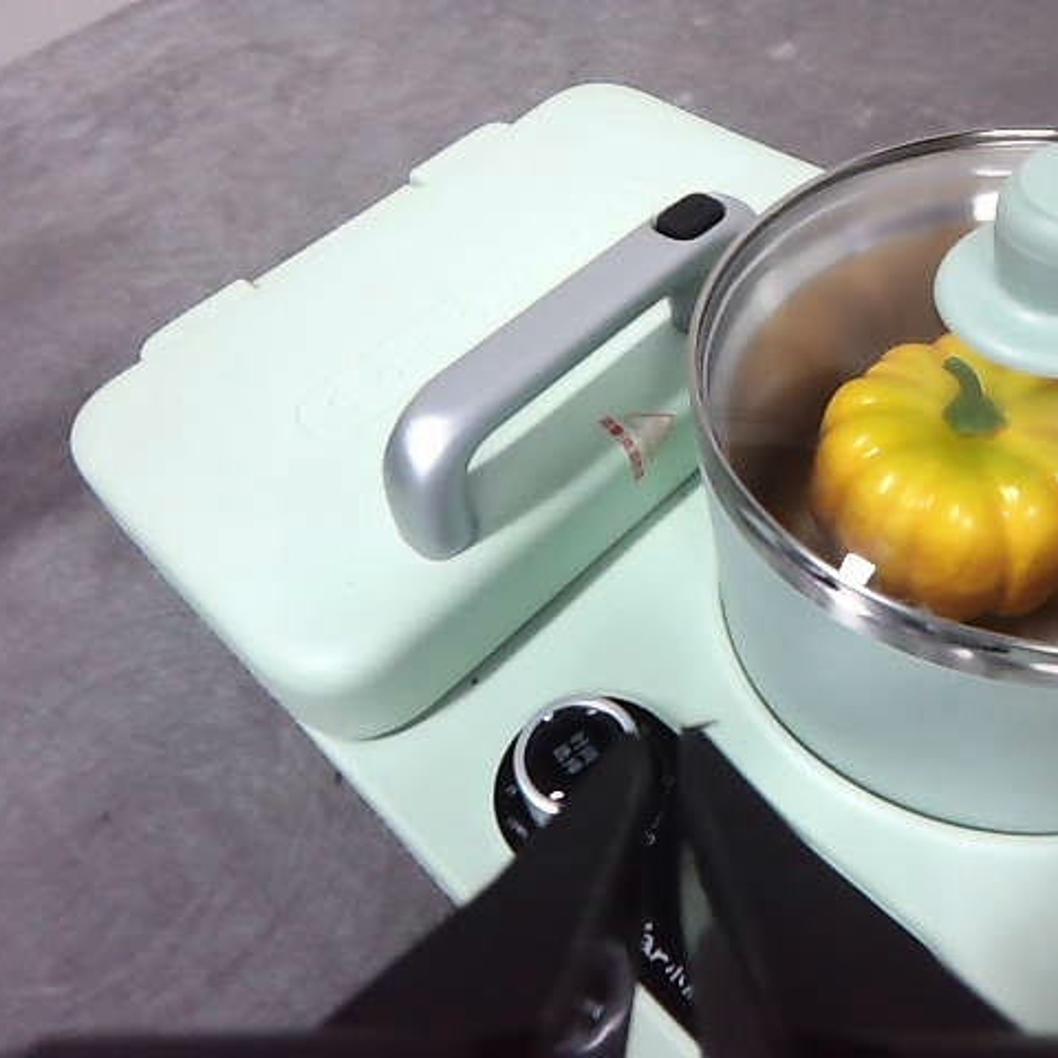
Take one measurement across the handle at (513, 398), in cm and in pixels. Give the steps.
True size ≈ 13.2 cm
Endpoints: (395, 517), (716, 196)
Size in pixels = √((716 − 395)² + (517 − 196)²) = 454 px
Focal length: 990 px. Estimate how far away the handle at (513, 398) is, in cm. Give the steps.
Distance from the camera = focal length × true size / size in pixels = 990 × 13.2 / 454 = 28.8 cm
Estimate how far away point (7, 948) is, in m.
0.314
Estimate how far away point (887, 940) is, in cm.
7.6
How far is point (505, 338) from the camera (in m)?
0.270
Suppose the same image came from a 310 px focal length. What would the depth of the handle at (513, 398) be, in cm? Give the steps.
Distance from the camera = focal length × true size / size in pixels = 310 × 13.2 / 454 = 9.0 cm
